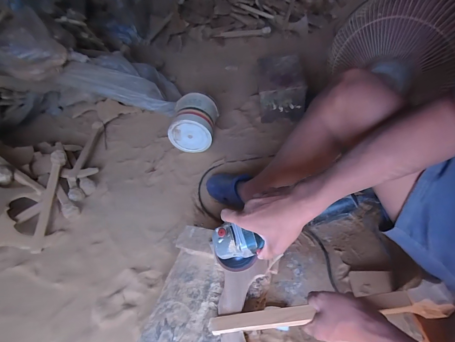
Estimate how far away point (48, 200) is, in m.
0.882
